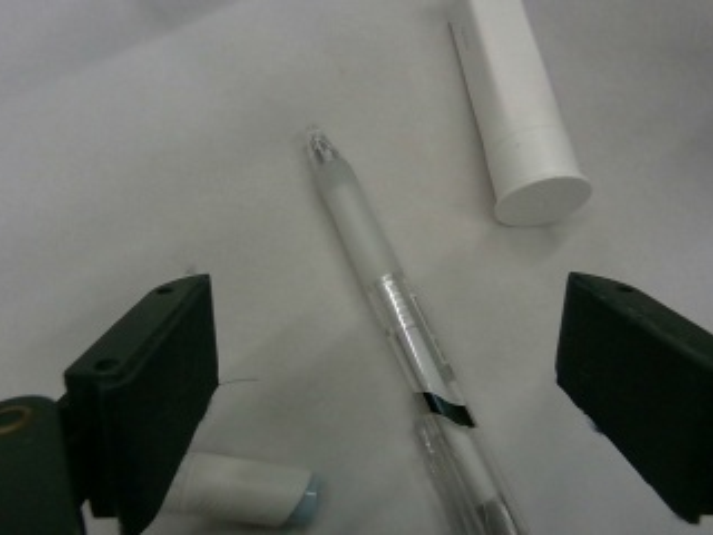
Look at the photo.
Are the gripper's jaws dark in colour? Yes, they are dark.
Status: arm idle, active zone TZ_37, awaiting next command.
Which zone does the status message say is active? TZ_37
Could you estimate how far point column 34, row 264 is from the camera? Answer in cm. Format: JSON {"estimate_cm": 12.7}
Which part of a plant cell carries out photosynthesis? The chloroplast
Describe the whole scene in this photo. Two dark gripper jaws reach in from the left and right over a pale surface. Between them lies a see-through pen with a frosted section and a dark band. A white cylindrical object is at the top right, and another with a bluish end is partly hidden at the bottom left.
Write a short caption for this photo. A clear pen lies between the jaws of a gripper on a pale surface.
